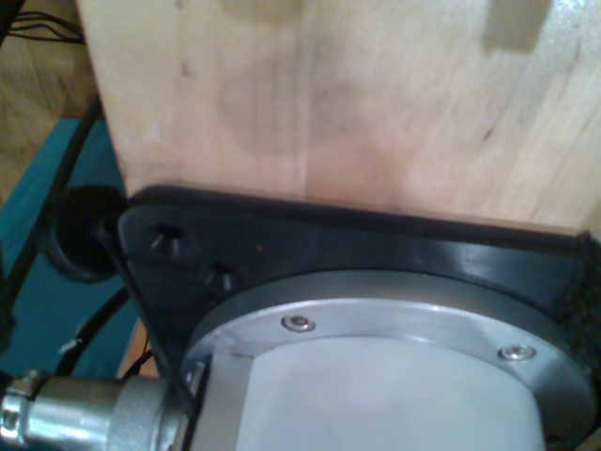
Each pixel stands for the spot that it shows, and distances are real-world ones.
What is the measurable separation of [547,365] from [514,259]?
0.04 metres

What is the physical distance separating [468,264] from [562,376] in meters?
0.04

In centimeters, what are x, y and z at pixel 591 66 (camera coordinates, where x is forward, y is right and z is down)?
(9.8, 5.0, -2.8)

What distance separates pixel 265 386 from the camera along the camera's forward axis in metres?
0.14

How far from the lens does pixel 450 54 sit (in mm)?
100

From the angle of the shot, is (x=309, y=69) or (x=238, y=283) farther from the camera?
(x=238, y=283)

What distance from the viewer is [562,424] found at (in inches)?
6.59

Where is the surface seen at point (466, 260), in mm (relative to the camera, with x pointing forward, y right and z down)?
(130, 38, 7)

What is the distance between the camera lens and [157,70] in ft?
0.36

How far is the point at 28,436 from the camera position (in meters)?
0.15

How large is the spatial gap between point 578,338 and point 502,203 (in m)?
0.04

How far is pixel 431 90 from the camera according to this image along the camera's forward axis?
10.6 centimetres

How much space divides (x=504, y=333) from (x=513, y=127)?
5.2 centimetres

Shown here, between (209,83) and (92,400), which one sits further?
(92,400)

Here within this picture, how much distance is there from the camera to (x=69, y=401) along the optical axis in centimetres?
15.0

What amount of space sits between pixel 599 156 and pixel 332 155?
0.05 meters

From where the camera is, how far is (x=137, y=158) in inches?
5.04

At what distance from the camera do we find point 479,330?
0.14 metres

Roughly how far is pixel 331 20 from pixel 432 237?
0.05 m

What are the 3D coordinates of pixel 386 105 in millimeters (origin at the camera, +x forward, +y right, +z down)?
(109, 17, -24)
